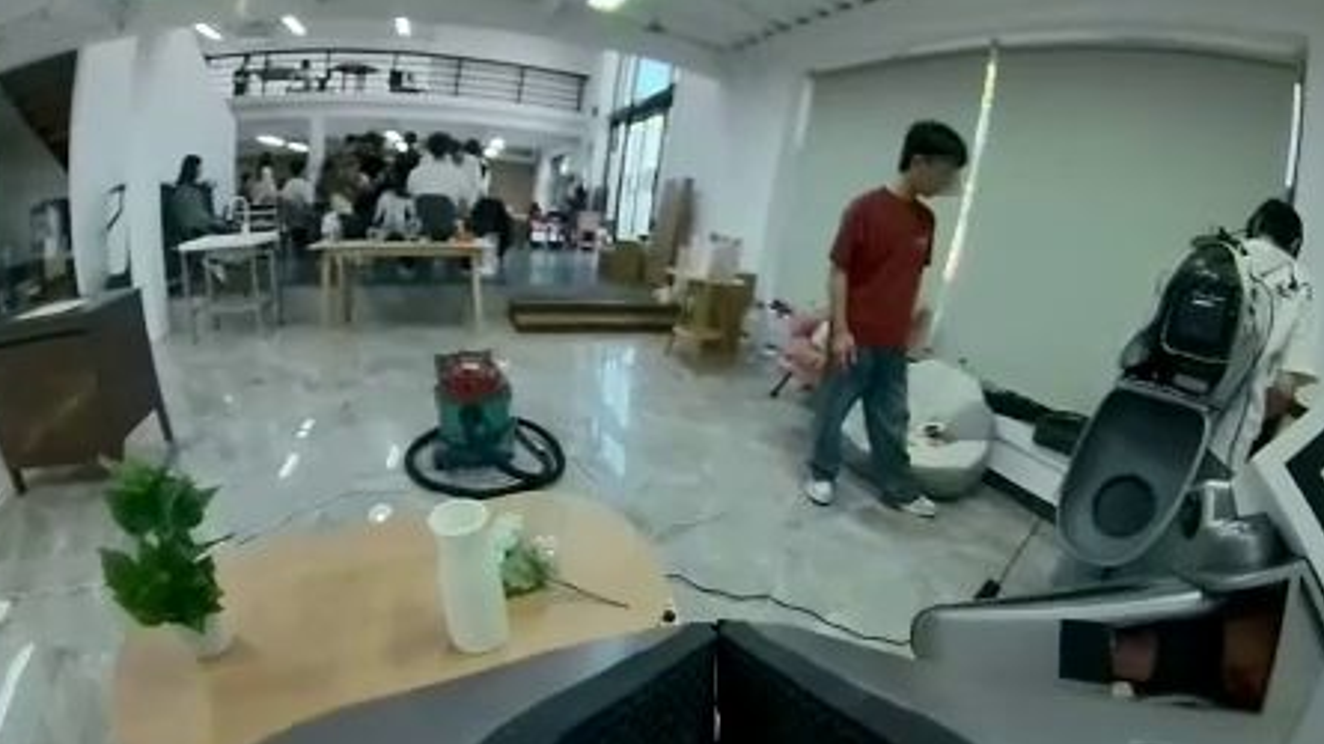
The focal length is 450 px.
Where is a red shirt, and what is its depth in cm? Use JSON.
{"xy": [882, 248], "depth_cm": 160.5}
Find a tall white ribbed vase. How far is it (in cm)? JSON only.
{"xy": [459, 522], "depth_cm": 56.2}
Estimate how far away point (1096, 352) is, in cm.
198.9
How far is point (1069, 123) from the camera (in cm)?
191.4
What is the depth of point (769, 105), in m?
3.655
